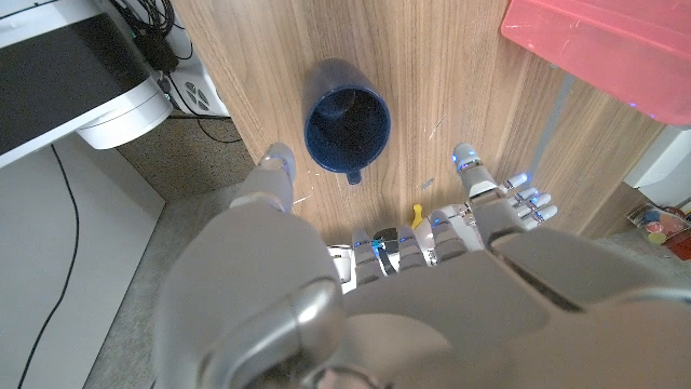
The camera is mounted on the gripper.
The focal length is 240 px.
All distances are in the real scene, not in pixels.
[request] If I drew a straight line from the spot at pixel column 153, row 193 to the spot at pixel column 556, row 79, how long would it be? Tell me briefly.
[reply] Approximately 1.698 meters.
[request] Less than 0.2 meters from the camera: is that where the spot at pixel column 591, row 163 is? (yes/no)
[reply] No.
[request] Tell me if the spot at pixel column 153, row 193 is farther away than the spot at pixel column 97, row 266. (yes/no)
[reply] Yes.
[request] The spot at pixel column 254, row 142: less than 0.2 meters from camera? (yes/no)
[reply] No.
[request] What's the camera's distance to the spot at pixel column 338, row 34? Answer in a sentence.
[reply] The depth is 0.260 meters.
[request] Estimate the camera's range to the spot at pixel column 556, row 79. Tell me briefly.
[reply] Close to 0.347 meters.
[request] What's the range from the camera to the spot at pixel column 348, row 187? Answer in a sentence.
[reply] Its depth is about 0.405 meters.
